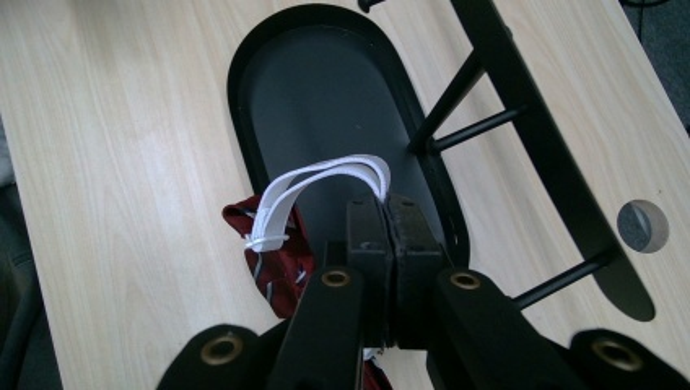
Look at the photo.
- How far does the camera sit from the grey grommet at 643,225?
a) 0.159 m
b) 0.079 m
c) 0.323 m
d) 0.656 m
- c
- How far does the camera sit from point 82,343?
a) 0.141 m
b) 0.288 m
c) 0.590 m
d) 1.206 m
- b
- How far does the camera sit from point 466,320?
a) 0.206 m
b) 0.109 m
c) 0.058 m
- c
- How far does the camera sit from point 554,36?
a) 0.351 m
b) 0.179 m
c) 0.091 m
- a
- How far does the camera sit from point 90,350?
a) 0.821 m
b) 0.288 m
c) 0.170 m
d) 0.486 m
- b
